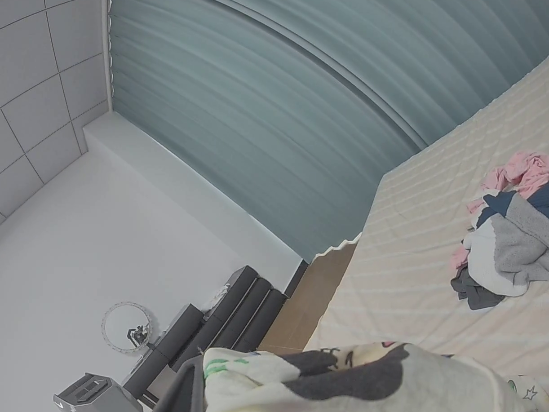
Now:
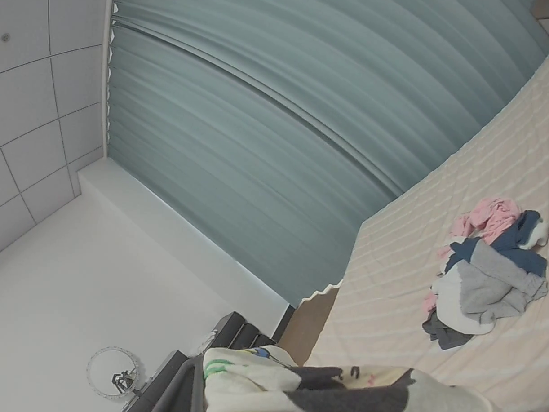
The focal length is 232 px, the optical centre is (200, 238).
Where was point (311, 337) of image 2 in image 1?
[324, 294]
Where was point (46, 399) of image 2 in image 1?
[64, 356]
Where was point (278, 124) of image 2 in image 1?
[295, 67]
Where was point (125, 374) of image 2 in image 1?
[139, 330]
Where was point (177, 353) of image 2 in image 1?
[190, 307]
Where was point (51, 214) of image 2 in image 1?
[59, 173]
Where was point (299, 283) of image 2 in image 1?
[314, 238]
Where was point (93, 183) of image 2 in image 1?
[99, 139]
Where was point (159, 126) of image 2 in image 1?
[166, 73]
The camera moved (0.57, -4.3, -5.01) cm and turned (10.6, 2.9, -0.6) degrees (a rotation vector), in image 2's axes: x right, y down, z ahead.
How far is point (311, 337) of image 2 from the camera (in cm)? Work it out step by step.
Match in image 1: (324, 294)
Lens distortion: too large to triangulate
Depth ≈ 173.3 cm
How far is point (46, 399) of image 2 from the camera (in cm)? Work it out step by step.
Match in image 1: (64, 356)
Lens distortion: too large to triangulate
Depth ≈ 167.9 cm
